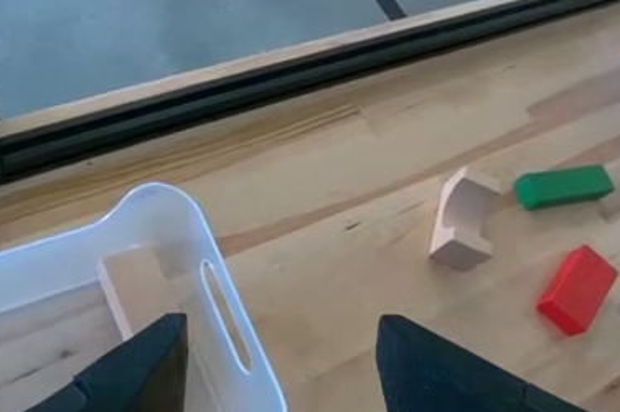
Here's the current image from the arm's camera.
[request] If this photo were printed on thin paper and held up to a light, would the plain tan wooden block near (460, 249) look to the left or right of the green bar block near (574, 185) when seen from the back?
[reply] right
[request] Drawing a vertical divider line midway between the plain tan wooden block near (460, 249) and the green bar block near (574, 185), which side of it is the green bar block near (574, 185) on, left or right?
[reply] right
